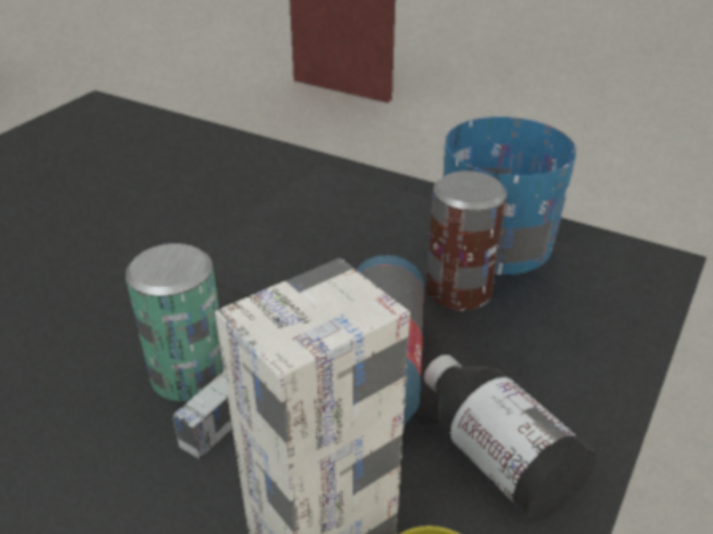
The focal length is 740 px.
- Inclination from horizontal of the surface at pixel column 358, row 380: 90°
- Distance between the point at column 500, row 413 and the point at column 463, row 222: 19.6 cm
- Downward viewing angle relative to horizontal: 36°
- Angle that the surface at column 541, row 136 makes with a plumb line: 1°
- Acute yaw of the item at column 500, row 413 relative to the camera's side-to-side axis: 57°
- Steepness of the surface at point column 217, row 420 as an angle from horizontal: 90°
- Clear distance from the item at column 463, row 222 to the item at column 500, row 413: 10.7 cm
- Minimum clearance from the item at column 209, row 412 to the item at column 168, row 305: 1.6 cm
